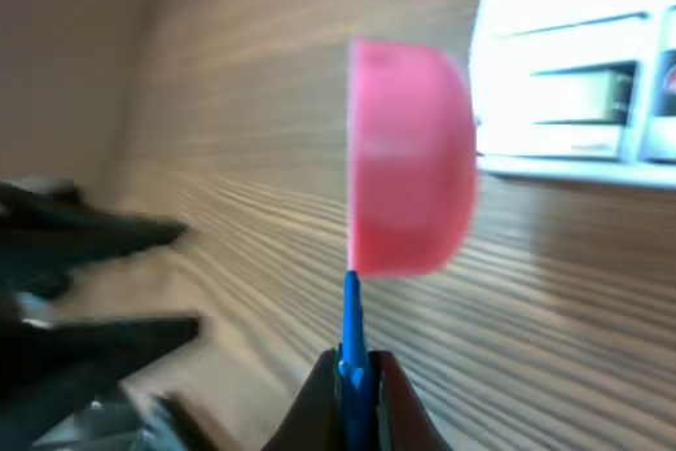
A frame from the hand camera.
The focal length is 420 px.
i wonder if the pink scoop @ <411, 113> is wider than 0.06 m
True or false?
False.

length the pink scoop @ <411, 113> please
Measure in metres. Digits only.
0.059

